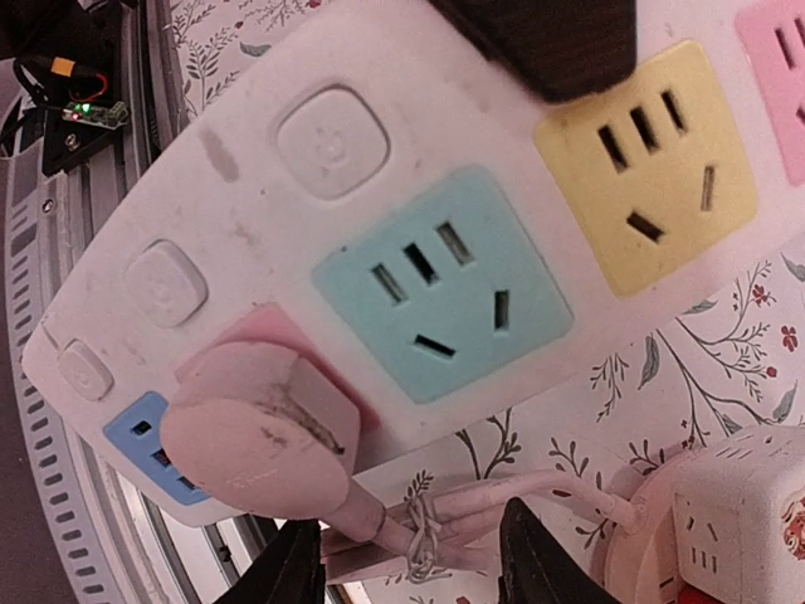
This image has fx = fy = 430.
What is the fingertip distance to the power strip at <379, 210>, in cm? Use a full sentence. The gap between the jaw tips and the power strip at <379, 210> is about 7.3 cm.
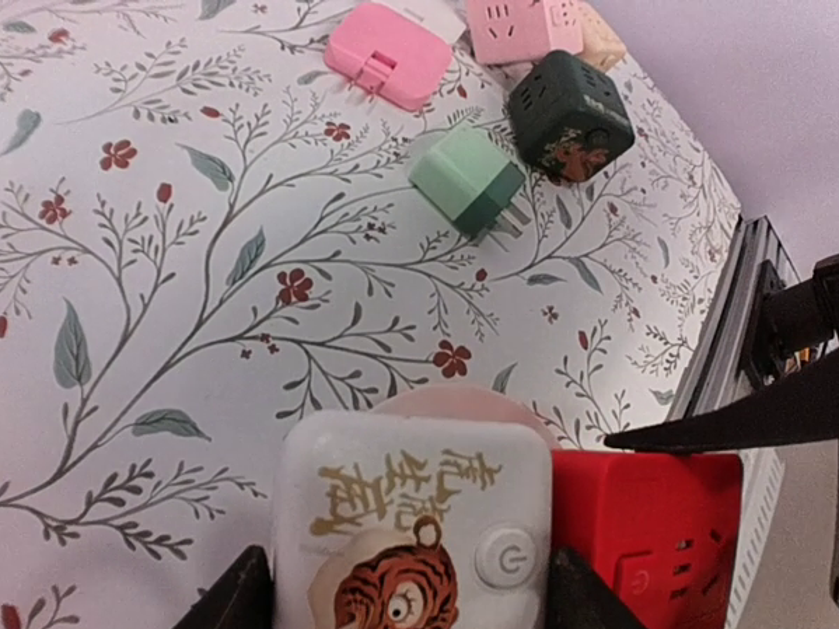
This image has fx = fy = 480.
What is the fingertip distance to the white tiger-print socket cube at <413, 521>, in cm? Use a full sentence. The gap between the jaw tips and the white tiger-print socket cube at <413, 521> is about 2.0 cm.
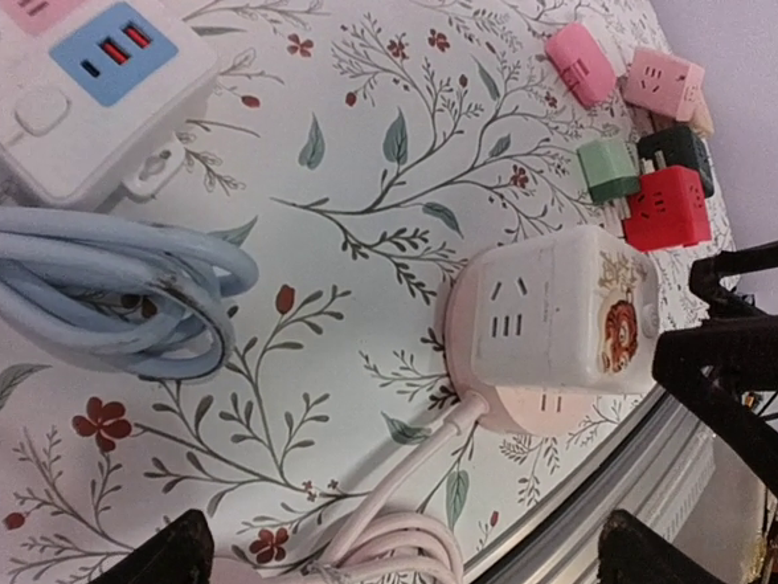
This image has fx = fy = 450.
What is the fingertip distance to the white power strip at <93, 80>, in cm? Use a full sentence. The gap between the jaw tips and the white power strip at <93, 80> is about 15.9 cm.
